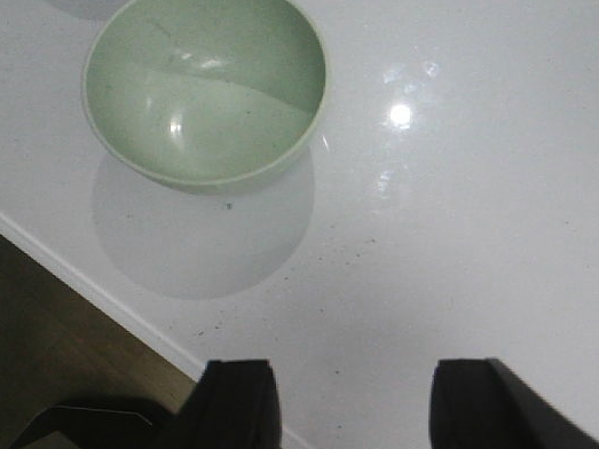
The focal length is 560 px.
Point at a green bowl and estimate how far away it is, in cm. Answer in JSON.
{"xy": [203, 80], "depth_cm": 36.3}
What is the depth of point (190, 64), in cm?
35.8
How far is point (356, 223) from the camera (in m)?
0.351
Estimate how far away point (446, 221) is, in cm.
35.3
